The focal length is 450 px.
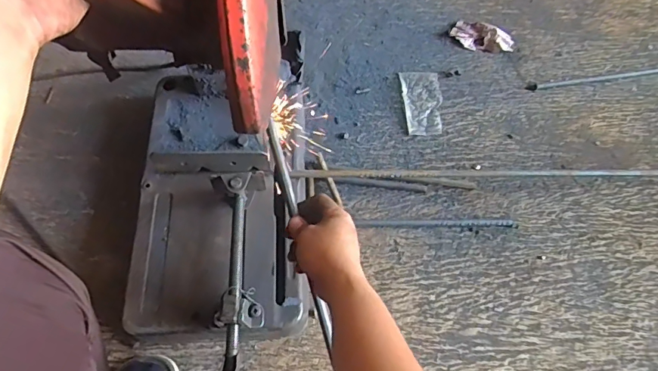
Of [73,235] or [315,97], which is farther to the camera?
[315,97]

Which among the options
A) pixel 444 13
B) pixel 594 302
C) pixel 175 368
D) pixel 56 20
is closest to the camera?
pixel 56 20

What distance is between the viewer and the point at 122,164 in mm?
800

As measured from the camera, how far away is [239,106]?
0.362 metres

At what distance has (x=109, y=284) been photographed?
0.722 m

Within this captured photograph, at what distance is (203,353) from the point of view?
66.9cm

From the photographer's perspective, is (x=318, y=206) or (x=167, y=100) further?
(x=167, y=100)

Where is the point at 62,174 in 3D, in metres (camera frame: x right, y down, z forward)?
(-0.470, -0.019, 0.789)

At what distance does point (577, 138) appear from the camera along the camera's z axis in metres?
0.840

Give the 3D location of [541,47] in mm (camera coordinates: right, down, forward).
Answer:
(445, -288, 935)

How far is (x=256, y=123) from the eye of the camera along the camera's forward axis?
0.372 m

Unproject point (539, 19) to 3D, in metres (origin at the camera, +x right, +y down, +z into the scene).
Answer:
(0.455, -0.359, 0.967)

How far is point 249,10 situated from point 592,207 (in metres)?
0.708

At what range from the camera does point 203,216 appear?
0.690 meters

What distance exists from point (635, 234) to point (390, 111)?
18.68 inches

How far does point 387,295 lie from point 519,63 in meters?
0.551

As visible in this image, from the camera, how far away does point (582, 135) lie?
84.4 centimetres

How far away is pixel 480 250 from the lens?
75.0 centimetres

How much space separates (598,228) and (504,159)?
0.194 meters

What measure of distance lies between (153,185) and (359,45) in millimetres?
495

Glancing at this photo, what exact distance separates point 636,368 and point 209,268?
663 mm

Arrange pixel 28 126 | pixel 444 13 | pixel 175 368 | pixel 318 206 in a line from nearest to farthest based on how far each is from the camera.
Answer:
pixel 318 206 < pixel 175 368 < pixel 28 126 < pixel 444 13

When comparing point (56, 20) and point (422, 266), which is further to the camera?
point (422, 266)
